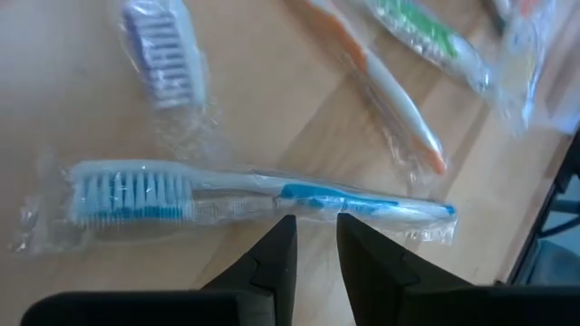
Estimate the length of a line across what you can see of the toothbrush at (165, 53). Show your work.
Real size ≈ 2.0 cm
Edges: (134, 62), (197, 44)
Size in pixels = √((197 - 134)² + (62 - 44)²) = 66 px
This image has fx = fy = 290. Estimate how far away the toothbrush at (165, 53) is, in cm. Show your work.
Distance from the camera = focal length · real size / size in pixels = 290 · 2.0 / 66 = 8.8 cm
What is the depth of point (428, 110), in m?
0.161
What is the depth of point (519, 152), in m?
0.226
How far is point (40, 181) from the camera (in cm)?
7.9
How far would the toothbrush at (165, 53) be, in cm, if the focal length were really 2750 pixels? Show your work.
Distance from the camera = focal length · real size / size in pixels = 2750 · 2.0 / 66 = 83.3 cm
